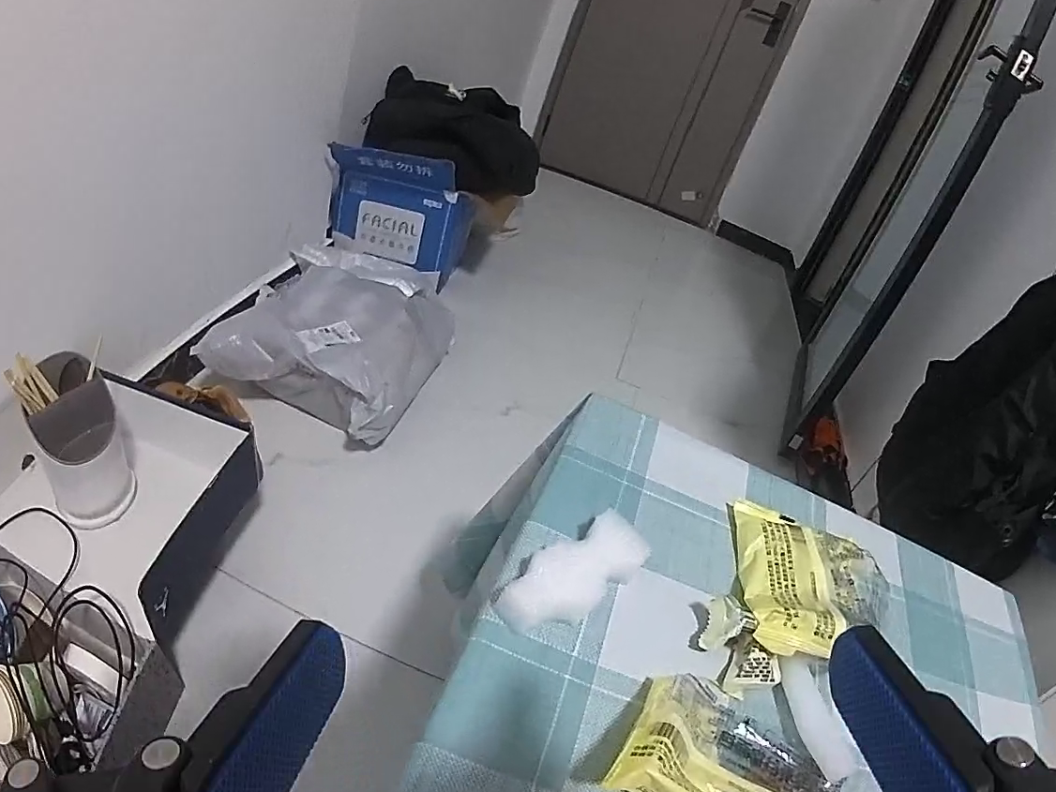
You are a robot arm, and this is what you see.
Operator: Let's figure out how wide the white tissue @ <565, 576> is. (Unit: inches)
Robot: 1.5 inches
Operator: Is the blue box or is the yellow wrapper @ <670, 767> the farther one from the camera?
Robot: the blue box
